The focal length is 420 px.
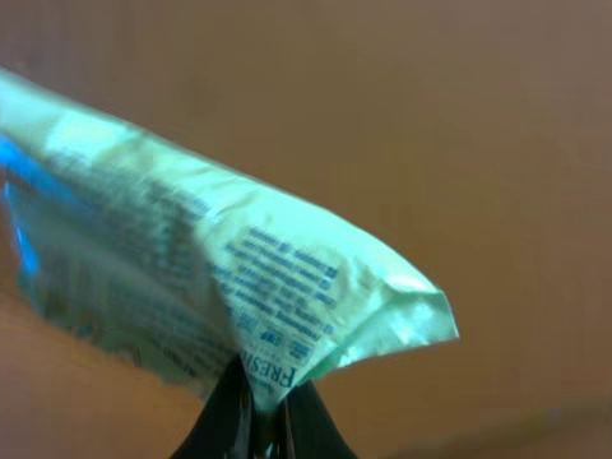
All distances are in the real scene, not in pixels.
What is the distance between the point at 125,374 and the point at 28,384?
0.108 metres

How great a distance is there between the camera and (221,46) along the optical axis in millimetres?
263

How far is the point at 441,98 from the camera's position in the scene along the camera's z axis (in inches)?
11.75

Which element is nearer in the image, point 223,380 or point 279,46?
point 223,380

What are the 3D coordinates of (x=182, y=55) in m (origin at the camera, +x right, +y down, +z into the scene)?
(-0.081, -0.115, 0.265)

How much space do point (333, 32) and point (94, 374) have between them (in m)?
0.403

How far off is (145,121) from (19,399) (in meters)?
0.278

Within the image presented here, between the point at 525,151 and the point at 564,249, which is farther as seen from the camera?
the point at 564,249

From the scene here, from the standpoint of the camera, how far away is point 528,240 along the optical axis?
1.291 ft

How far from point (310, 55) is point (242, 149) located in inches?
3.35

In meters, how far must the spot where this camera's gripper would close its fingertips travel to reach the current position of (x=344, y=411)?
0.529

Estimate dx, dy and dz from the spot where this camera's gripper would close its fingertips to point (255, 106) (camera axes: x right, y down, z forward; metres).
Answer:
(-0.028, -0.122, 0.198)

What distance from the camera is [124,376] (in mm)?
451

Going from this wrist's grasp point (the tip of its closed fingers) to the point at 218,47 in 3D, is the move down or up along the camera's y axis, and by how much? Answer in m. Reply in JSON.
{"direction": "up", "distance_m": 0.153}

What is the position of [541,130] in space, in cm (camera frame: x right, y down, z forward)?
(17.4, -7.4, 32.1)

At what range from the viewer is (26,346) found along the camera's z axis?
0.377 metres

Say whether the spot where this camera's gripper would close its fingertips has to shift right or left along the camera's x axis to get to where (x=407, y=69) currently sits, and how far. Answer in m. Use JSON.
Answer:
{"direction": "right", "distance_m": 0.076}

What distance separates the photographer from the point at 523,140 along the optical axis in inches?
12.80

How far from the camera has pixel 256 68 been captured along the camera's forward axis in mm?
274

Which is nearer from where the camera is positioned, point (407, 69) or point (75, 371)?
point (407, 69)

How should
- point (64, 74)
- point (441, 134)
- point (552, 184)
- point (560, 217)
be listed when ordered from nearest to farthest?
1. point (64, 74)
2. point (441, 134)
3. point (552, 184)
4. point (560, 217)

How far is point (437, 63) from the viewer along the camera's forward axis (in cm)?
28.2

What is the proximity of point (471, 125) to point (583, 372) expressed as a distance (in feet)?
1.325

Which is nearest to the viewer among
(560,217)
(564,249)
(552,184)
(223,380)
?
(223,380)

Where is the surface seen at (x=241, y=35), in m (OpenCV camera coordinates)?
(-0.041, -0.124, 0.260)

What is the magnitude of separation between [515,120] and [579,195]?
4.09 inches

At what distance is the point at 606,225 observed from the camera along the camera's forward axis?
0.387 metres
